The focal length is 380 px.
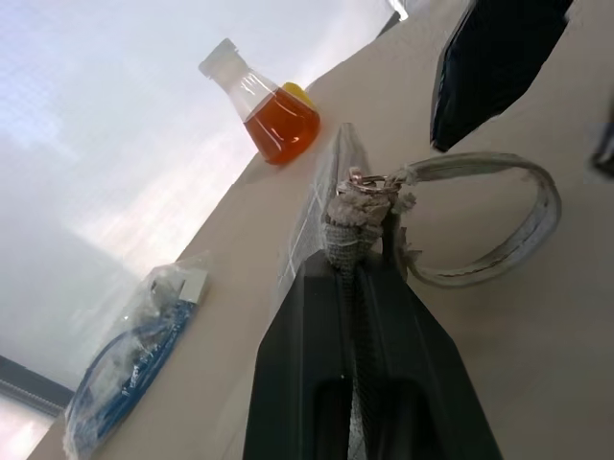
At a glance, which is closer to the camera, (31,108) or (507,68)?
(507,68)

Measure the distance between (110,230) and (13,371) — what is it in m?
0.312

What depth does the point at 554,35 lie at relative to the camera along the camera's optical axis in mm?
116

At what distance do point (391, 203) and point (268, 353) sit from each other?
0.043 meters

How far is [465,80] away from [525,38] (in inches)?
0.85

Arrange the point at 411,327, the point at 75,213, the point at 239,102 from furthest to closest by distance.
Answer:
the point at 75,213 → the point at 239,102 → the point at 411,327

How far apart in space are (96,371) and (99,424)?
0.080m

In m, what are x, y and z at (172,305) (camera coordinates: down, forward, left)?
(0.087, 0.448, 0.162)

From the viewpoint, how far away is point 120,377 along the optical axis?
0.411 meters

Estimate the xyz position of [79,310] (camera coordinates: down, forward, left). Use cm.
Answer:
(15.8, 75.4, 46.3)

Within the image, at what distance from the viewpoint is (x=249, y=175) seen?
2.291 ft

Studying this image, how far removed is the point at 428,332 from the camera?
0.214 feet

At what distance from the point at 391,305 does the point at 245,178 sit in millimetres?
661

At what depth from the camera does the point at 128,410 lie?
1.258 ft

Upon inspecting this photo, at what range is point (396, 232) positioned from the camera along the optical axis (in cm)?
8.5

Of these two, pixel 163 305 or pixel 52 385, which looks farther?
pixel 52 385

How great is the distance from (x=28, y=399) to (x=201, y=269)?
0.527 meters

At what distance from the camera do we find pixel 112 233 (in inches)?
30.80

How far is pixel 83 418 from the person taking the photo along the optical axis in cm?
38.1

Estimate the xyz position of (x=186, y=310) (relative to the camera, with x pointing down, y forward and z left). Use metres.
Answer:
(0.090, 0.432, 0.139)

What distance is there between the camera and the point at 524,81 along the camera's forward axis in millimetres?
120

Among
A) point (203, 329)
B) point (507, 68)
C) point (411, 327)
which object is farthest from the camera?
point (203, 329)

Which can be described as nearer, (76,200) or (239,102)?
(239,102)
